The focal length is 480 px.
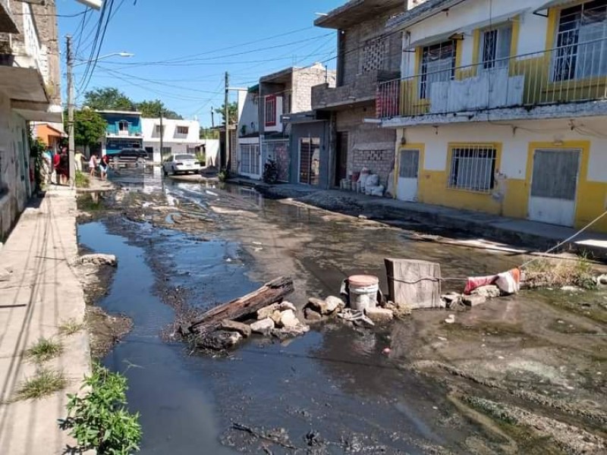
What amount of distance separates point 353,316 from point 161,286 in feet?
11.4

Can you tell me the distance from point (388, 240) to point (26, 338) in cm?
920

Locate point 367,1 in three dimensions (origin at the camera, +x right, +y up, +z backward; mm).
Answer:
(2740, 9648, -20469)

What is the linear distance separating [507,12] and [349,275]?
10.4 m

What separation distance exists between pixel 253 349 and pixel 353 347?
121 centimetres

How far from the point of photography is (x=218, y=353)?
5.52 m

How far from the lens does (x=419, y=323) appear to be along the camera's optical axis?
6.55m

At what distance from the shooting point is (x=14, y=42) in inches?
340

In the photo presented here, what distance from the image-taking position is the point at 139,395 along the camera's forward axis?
458 cm

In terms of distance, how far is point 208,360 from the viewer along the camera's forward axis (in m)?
5.34

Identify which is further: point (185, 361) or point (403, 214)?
point (403, 214)

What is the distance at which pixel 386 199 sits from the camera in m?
20.2

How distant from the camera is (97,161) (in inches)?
1443

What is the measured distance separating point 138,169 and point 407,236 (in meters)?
41.6

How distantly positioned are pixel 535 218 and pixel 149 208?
13.1 metres

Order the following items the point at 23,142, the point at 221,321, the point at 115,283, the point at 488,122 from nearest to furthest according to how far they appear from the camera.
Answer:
1. the point at 221,321
2. the point at 115,283
3. the point at 488,122
4. the point at 23,142

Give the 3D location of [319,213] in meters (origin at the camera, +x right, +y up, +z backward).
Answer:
(0.62, 0.53, -18.19)

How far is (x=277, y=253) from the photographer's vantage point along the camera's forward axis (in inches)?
423

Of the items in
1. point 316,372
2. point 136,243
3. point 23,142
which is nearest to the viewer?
point 316,372

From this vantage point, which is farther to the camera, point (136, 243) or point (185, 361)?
point (136, 243)

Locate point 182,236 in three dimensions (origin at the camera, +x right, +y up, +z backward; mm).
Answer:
(-3163, -248, -12516)

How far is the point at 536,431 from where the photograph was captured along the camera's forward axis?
157 inches

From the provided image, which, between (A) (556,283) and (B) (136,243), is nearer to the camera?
(A) (556,283)
